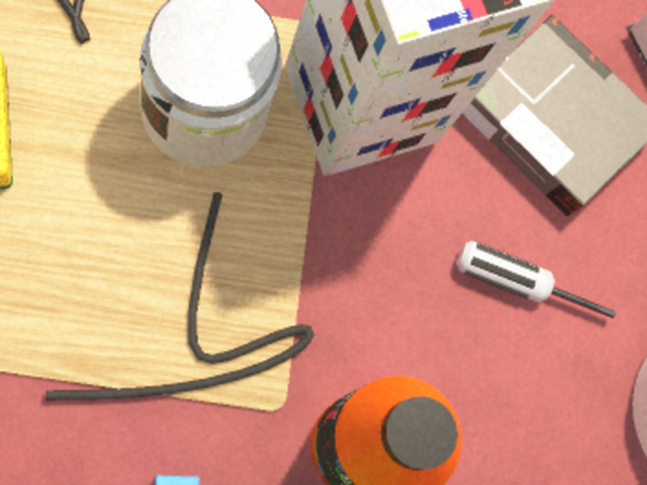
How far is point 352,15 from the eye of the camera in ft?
1.737

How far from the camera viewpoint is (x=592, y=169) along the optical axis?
67.6 centimetres

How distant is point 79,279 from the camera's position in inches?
25.53

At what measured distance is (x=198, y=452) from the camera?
64.2 cm

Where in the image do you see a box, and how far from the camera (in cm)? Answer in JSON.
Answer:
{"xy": [561, 116], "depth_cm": 68.0}

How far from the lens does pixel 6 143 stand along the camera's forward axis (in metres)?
0.631

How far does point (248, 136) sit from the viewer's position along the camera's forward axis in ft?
2.086

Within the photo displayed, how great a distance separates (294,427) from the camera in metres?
0.652
